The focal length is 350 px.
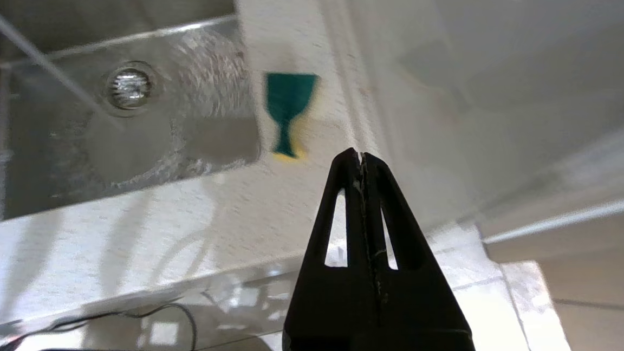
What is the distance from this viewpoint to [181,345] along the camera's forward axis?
1.19 metres

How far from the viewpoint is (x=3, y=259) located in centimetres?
36.1

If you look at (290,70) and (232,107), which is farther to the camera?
(232,107)

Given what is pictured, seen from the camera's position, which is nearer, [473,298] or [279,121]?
[279,121]

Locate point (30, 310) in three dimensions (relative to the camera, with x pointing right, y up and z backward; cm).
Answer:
(-27.2, -13.1, -34.2)

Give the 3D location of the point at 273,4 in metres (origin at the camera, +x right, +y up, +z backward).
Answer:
(-0.048, 0.214, -0.436)

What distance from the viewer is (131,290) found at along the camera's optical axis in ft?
1.11

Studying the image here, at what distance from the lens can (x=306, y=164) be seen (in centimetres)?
36.2

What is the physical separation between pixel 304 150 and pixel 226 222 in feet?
0.35

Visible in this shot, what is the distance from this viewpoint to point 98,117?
2.220ft

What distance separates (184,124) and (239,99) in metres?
0.11

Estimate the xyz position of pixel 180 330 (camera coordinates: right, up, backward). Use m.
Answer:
(-0.451, -0.532, -1.201)

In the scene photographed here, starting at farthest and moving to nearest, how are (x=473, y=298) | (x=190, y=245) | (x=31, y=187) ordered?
(x=473, y=298) → (x=31, y=187) → (x=190, y=245)

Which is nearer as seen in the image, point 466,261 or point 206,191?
point 206,191

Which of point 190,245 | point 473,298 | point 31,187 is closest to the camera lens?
point 190,245

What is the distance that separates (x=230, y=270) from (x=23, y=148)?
58.7 centimetres

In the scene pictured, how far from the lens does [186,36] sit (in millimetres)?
714

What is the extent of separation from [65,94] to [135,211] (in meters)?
0.49

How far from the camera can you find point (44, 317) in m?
0.34

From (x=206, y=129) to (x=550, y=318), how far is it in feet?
3.85

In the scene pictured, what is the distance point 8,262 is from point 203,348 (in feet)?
3.10

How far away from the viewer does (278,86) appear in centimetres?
39.3

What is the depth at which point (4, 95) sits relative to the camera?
0.68 meters
